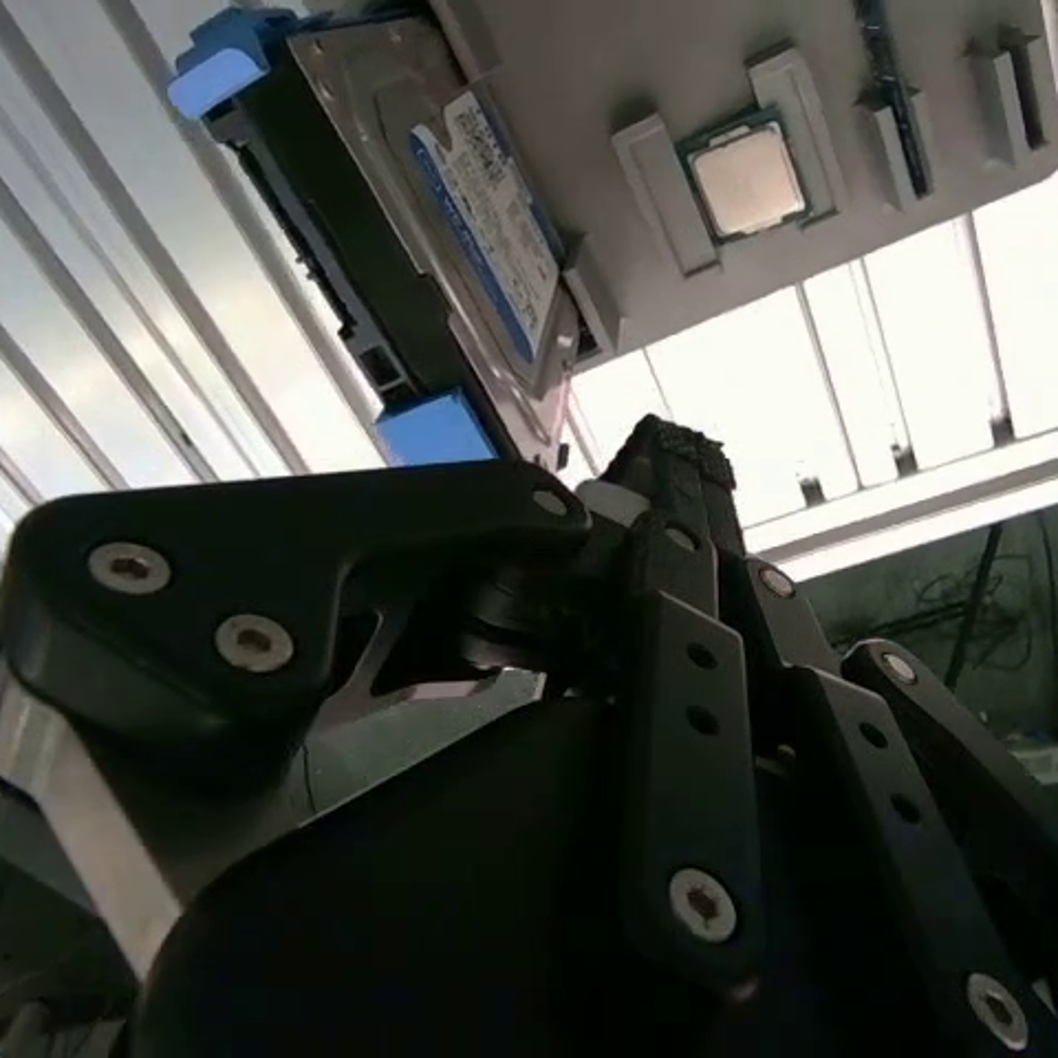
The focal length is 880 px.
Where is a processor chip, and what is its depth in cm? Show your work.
Position in the image: (743, 175)
Edges: (729, 129), (762, 227)
Size in the image = √((762 − 729)² + (227 − 129)²) = 103 px
True size ≈ 3.3 cm
Distance = focal length × true size ÷ size in the image = 880 × 3.3 ÷ 103 = 28.2 cm
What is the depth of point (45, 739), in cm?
7.2
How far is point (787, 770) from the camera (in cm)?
9.5
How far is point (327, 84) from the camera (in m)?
0.157
